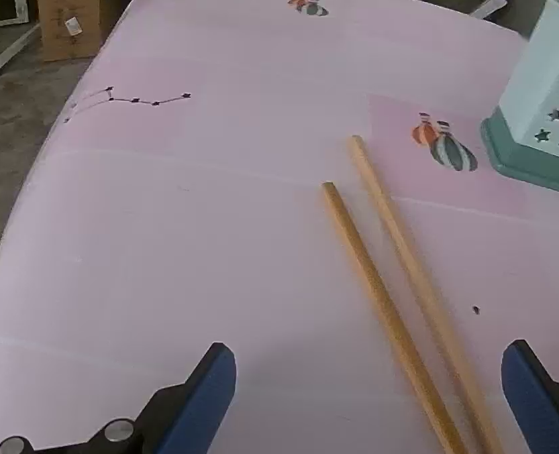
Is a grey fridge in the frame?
no
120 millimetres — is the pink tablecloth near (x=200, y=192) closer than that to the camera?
no
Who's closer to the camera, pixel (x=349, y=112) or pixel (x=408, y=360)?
pixel (x=408, y=360)
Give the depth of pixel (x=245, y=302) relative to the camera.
151 millimetres
